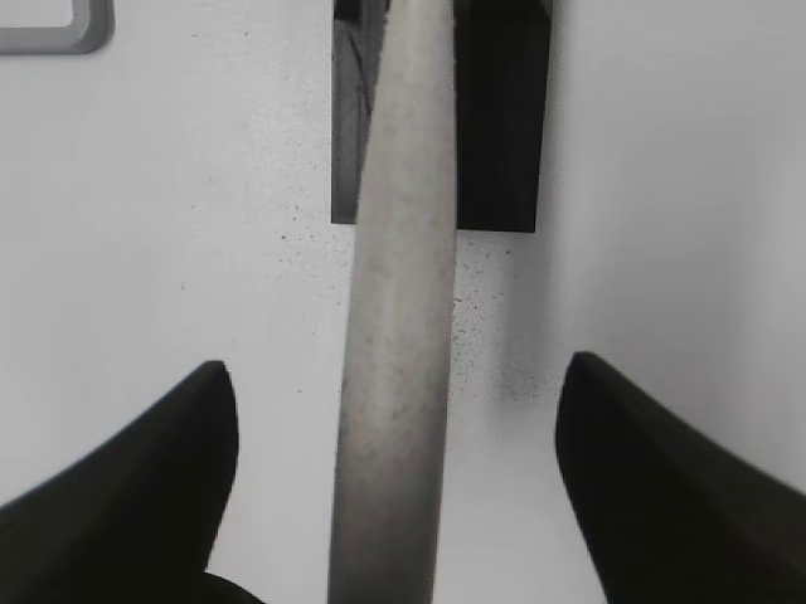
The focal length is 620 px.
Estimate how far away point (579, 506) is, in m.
0.113
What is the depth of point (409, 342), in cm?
9.7
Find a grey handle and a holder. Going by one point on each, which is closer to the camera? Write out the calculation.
Grey handle: at (397, 252), depth ≈ 9.6 cm
Holder: at (504, 126), depth ≈ 22.5 cm
Compare the depths: 9.6 < 22.5
Answer: grey handle
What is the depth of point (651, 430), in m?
0.090
